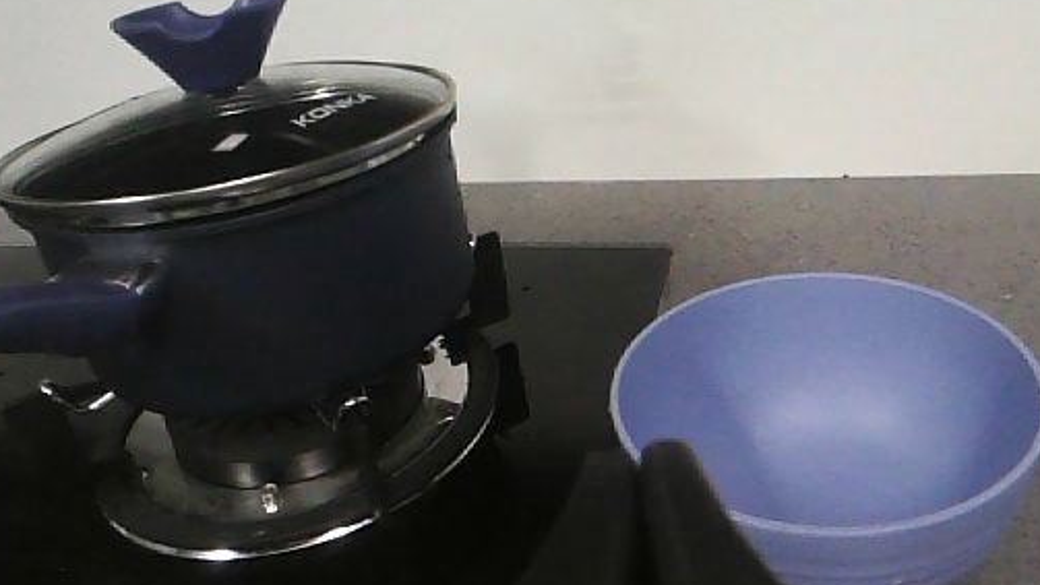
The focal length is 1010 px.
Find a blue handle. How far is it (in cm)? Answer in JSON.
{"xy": [211, 54], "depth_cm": 38.6}
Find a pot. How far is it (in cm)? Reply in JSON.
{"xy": [249, 230], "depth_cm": 34.3}
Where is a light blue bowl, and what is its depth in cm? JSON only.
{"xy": [865, 416], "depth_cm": 42.5}
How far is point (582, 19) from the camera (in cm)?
64.8
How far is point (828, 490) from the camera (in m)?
0.404
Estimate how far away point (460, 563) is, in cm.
39.0
